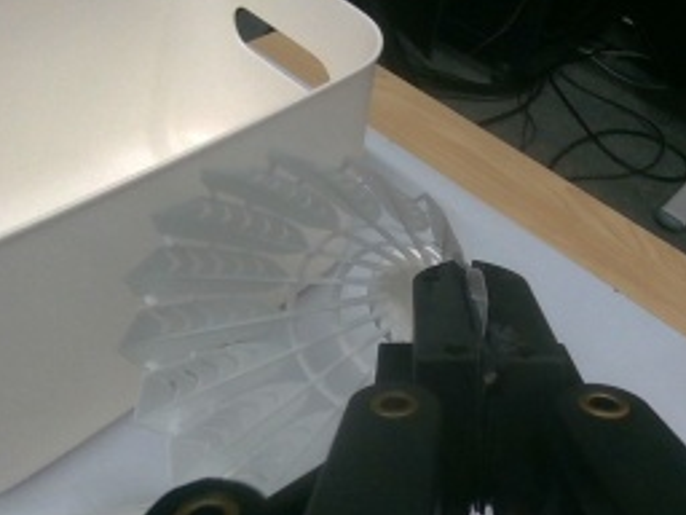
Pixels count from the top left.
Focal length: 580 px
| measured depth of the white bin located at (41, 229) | 0.18 m |
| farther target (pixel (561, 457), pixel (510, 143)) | Pixel (510, 143) |
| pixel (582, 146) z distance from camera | 1.50 m |
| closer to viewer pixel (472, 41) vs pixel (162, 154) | Pixel (162, 154) |
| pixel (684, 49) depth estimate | 1.42 m |
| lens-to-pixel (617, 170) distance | 1.44 m |
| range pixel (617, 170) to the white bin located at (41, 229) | 1.51 m |
